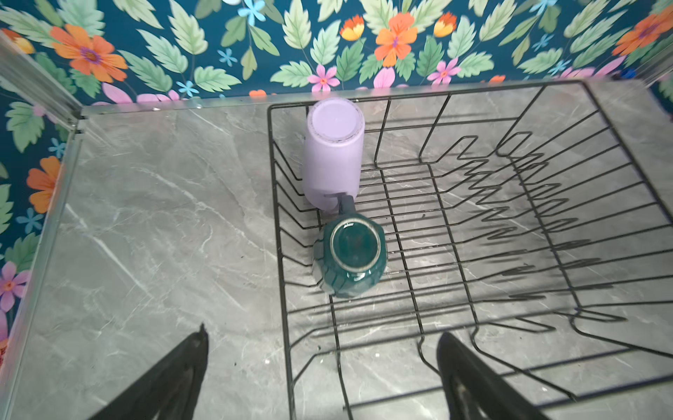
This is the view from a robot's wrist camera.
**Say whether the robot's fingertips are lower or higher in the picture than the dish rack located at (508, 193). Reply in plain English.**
The robot's fingertips are lower in the picture.

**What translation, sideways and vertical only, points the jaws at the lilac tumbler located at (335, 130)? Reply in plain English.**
About 0.015 m to the right and 0.051 m up.

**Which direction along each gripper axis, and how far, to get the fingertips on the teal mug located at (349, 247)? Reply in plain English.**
In the gripper frame, the offset from the fingertips to the teal mug located at (349, 247) is 0.026 m to the right, 0.035 m down and 0.117 m forward.

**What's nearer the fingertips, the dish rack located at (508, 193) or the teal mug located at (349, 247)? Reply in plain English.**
It's the teal mug that's closer.

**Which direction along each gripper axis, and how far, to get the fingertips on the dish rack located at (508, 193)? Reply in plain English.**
The hand-frame displacement from the fingertips to the dish rack located at (508, 193) is 0.317 m to the right, 0.062 m down and 0.301 m forward.

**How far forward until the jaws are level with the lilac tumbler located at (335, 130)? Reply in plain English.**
0.186 m or so.

